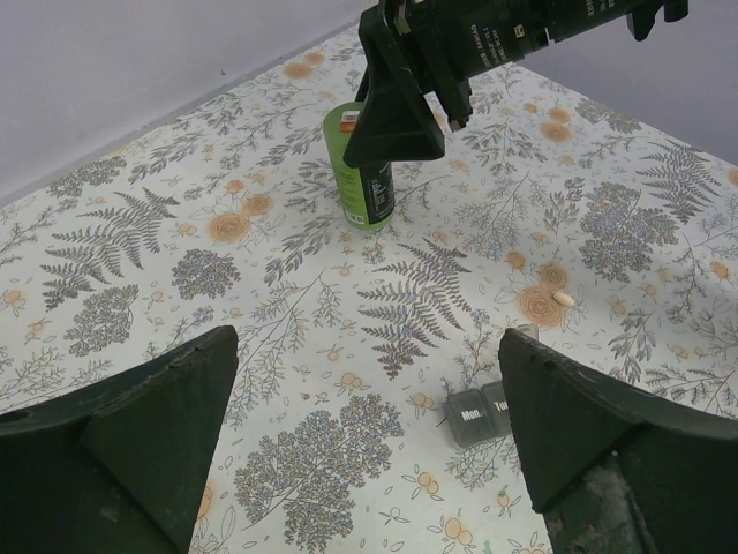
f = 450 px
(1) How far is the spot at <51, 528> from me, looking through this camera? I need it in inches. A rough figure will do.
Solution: ~3 in.
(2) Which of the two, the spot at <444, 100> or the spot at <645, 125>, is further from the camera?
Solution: The spot at <645, 125>.
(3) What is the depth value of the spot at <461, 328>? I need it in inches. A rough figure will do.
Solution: ~16 in.
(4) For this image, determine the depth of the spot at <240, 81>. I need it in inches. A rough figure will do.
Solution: ~24 in.
